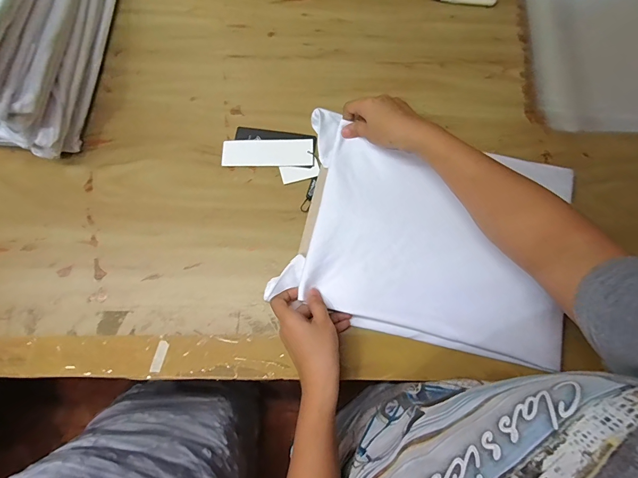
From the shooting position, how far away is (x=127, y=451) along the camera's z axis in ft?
2.24

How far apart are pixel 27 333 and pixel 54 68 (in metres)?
0.31

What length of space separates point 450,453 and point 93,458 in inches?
27.22

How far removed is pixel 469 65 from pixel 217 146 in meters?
0.38

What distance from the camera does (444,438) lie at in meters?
0.24

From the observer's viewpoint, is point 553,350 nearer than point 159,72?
Yes

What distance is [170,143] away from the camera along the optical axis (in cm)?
47.8

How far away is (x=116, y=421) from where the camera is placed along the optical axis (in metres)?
0.81

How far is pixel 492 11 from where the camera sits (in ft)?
1.76

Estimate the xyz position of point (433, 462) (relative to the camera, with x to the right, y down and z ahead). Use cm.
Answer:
(7.4, 14.6, 23.0)

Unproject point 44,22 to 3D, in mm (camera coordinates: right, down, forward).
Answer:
(-320, -254, 412)

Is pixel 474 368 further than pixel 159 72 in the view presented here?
No

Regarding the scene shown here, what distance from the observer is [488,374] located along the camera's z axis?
15.89 inches

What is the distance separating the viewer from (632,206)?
470 millimetres

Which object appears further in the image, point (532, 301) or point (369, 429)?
point (532, 301)

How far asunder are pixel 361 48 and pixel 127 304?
0.47m

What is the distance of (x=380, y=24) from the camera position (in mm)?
528

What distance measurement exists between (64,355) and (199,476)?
1.402 ft

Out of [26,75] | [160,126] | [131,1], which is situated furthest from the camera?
[131,1]

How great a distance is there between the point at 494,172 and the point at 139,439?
82.5 centimetres

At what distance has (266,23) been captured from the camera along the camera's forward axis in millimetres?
526

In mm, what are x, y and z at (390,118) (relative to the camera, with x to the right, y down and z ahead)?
(82, -139, 404)

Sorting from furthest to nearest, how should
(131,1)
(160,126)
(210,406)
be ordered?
(210,406) → (131,1) → (160,126)
